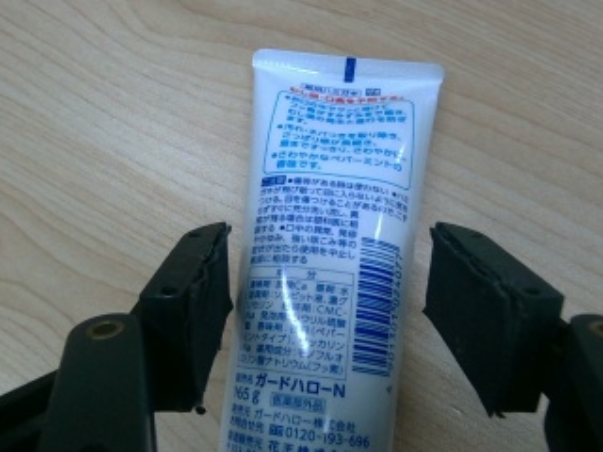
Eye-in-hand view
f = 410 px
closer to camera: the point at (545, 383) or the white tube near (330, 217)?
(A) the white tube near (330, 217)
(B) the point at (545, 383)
B
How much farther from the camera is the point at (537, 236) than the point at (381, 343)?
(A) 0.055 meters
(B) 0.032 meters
B
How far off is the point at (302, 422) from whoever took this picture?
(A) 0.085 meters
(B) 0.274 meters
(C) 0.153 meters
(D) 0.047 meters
A
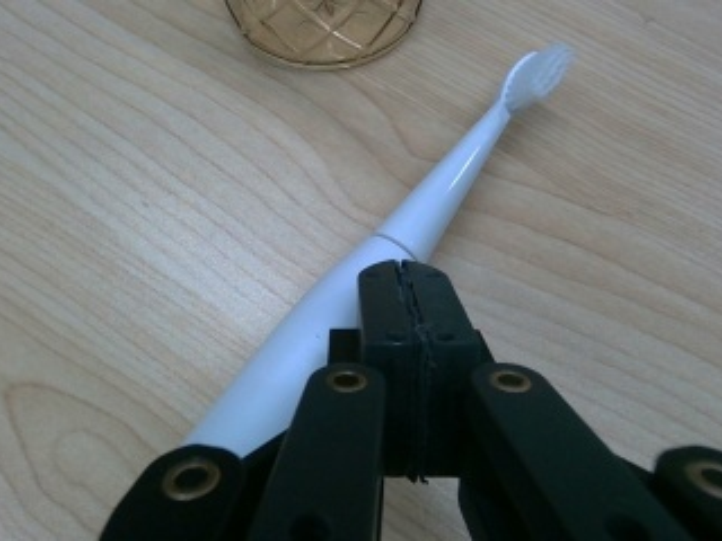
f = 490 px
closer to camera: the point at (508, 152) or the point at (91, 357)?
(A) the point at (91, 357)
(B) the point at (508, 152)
A
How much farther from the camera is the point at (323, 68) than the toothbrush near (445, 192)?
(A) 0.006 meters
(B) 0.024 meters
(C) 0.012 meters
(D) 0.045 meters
B
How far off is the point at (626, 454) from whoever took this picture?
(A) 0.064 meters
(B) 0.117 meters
B
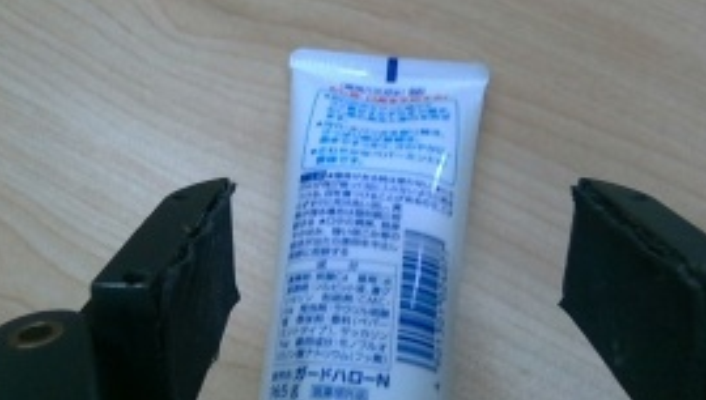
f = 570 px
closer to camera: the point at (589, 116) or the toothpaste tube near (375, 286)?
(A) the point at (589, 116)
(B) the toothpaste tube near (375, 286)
B
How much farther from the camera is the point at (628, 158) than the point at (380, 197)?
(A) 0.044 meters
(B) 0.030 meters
B
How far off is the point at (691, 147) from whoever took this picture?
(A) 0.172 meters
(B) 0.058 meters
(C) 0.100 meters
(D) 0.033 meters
A
